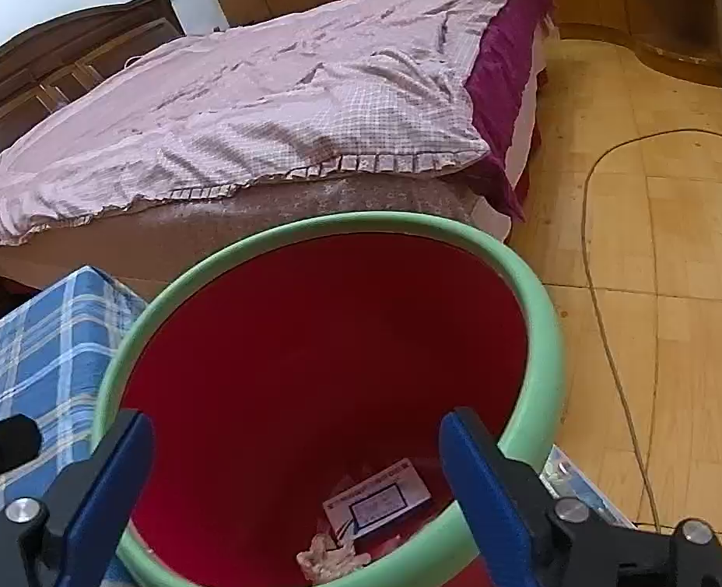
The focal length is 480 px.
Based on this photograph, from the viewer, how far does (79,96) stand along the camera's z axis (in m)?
2.036

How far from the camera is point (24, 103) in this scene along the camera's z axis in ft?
5.941

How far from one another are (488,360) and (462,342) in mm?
24

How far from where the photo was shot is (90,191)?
967 mm

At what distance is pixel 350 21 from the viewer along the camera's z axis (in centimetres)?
132.0

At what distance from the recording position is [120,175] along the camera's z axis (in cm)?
92.6

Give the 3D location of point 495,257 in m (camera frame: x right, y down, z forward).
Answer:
(0.067, -0.018, 0.230)

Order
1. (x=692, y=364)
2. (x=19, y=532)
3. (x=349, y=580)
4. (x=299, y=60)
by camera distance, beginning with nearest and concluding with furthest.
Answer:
(x=19, y=532)
(x=349, y=580)
(x=692, y=364)
(x=299, y=60)

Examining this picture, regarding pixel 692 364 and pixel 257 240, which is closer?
pixel 257 240

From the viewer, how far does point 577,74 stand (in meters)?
1.854

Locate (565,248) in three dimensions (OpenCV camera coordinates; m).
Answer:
(0.499, -0.106, 1.085)

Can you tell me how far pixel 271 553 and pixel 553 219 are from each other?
1093 mm

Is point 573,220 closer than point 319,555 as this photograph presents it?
No

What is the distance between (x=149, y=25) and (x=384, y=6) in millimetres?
1885

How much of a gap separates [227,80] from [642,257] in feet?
3.972

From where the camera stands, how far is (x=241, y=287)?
0.313m

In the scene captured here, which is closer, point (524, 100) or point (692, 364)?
point (692, 364)

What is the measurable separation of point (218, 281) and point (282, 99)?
603 millimetres

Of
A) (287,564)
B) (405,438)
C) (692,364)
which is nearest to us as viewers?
(287,564)

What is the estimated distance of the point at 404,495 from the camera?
389 millimetres

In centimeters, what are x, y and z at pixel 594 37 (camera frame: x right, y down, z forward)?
(133.3, -137.2, 212.8)

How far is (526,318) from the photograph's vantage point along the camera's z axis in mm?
192

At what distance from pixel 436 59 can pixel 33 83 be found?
2.242 metres
